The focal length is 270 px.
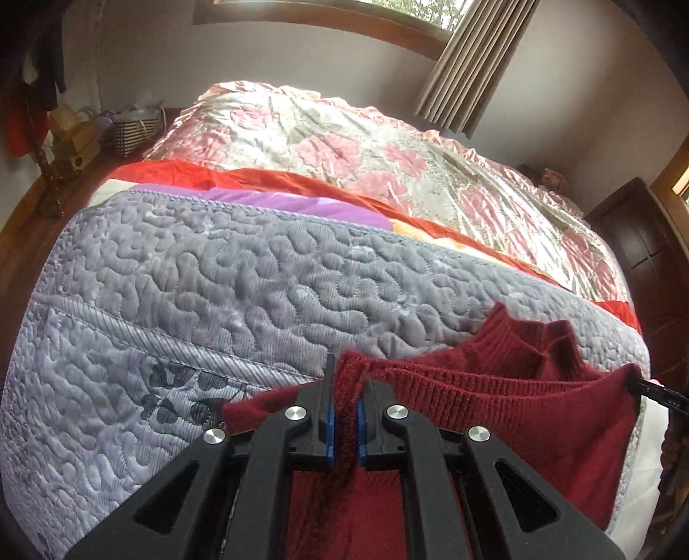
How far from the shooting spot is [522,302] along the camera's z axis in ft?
0.75

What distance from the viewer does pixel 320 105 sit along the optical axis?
764 millimetres

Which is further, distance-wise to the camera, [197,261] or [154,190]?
[154,190]

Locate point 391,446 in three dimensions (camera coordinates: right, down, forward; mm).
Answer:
(14, 45, 67)

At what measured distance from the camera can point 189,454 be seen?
5.3 cm

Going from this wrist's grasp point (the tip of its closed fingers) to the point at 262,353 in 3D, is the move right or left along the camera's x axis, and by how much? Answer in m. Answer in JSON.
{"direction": "left", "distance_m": 0.058}

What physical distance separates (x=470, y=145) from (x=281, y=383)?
1641 mm

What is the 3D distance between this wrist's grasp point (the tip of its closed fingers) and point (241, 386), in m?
0.08

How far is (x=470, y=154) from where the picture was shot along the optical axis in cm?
85.3

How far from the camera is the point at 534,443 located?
10.5cm

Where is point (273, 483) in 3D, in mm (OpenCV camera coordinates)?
(-17, 44, 48)

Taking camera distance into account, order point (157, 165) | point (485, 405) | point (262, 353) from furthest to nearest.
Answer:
point (157, 165), point (262, 353), point (485, 405)

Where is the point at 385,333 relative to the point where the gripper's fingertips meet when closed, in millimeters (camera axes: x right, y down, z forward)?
(31, -4, 68)

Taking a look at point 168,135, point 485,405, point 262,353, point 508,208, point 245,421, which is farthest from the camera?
point 508,208

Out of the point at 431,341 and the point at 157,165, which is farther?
the point at 157,165

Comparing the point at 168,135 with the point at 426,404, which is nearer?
the point at 426,404

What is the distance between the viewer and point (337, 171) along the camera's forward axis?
2.069ft

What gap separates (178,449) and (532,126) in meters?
1.92

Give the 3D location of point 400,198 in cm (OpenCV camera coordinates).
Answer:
(14.4, -24.5, 64.5)

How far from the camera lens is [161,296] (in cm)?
16.3

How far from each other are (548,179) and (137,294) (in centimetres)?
190.2

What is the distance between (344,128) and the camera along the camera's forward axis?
0.74 meters

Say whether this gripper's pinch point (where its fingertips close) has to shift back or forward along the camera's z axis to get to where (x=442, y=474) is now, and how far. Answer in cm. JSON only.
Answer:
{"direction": "back", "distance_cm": 8.2}

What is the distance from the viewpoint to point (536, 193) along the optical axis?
0.90 m

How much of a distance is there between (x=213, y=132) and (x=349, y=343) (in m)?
0.73

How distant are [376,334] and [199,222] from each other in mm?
183

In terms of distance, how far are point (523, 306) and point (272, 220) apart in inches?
10.22
